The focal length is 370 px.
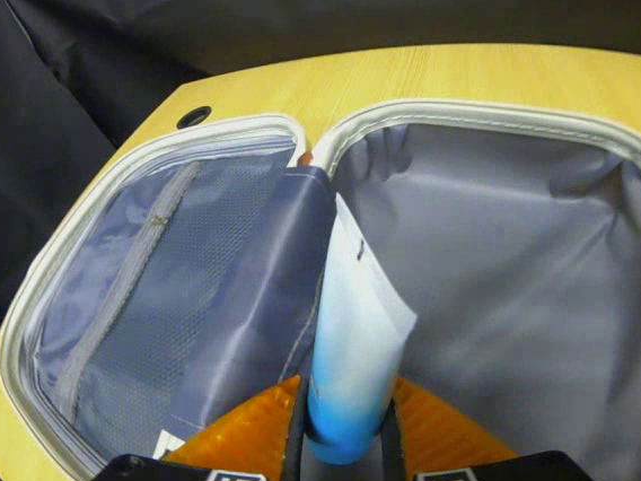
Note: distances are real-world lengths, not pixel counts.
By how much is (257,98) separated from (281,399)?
0.401m

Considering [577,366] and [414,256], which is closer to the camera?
[577,366]

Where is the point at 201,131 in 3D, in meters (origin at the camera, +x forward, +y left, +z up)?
(0.257, 0.094, 0.095)

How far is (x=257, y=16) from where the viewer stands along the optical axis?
398 mm

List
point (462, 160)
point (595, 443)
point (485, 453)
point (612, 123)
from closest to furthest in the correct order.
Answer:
point (485, 453) → point (595, 443) → point (612, 123) → point (462, 160)

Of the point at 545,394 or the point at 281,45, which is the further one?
the point at 281,45

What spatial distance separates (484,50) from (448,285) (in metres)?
0.374

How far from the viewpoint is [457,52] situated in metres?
0.370

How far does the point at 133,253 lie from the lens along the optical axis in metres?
0.215

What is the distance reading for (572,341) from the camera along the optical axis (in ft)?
0.470

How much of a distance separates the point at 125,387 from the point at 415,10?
49.7cm

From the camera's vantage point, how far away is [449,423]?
0.091 metres

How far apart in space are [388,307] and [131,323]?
15.8 centimetres

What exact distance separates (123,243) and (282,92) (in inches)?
11.37

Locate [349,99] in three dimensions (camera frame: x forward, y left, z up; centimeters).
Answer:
(35.1, -2.8, 16.9)

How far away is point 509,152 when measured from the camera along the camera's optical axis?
0.191 meters

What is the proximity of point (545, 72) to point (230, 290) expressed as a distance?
410 mm

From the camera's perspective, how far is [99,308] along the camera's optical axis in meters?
0.193

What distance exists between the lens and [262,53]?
18.07 inches

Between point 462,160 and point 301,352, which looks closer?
point 301,352

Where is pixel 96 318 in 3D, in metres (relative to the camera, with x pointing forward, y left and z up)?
(0.188, 0.141, -0.056)

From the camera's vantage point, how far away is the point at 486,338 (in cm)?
16.0

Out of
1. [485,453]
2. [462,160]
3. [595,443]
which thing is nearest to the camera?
[485,453]
